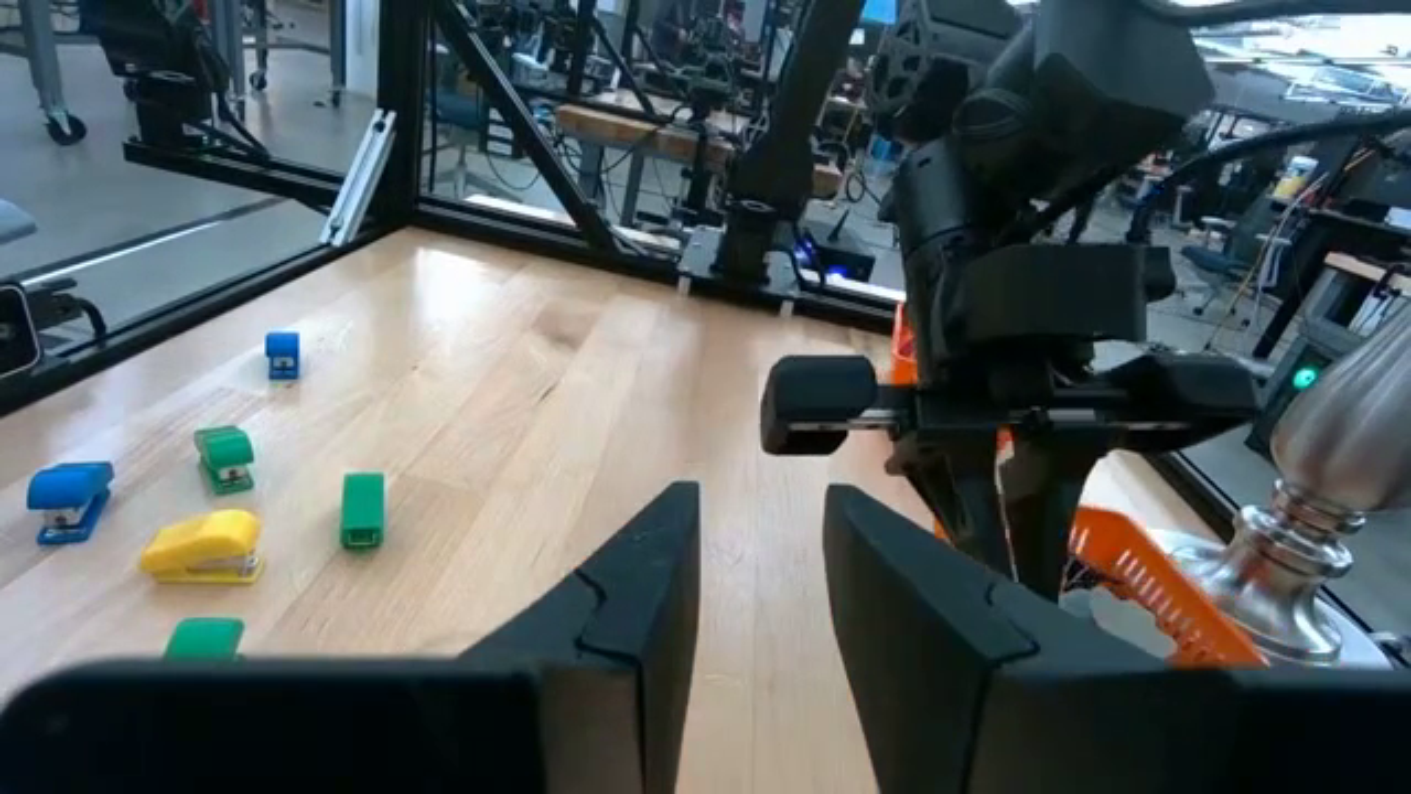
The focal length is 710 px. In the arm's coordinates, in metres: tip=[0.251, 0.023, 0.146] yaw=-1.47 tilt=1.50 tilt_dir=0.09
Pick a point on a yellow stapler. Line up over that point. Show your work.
Yellow stapler: pixel (206, 543)
Where the gripper would land: below the picture
Gap right in the picture ≈ -0.177 m
Gap up in the picture ≈ 0.129 m
Picture right, in the arm's axes = (cos(yaw), sin(yaw)) = (cos(-1.47), sin(-1.47)) = (0.101, -0.995)
Picture up, in the arm's axes = (-sin(yaw), cos(yaw)) = (0.995, 0.101)
Move = gap right × picture right + gap up × picture up = -0.177 × (0.101, -0.995) + 0.129 × (0.995, 0.101) = (0.110, 0.189) m
New position = tip + move = (0.251, 0.023) + (0.110, 0.189) = (0.361, 0.212) m
Length of the move = √(0.110² + 0.189²) = 0.219 m
Lined up already (within 0.02 m)? 0.219 ≥ 0.02, so no
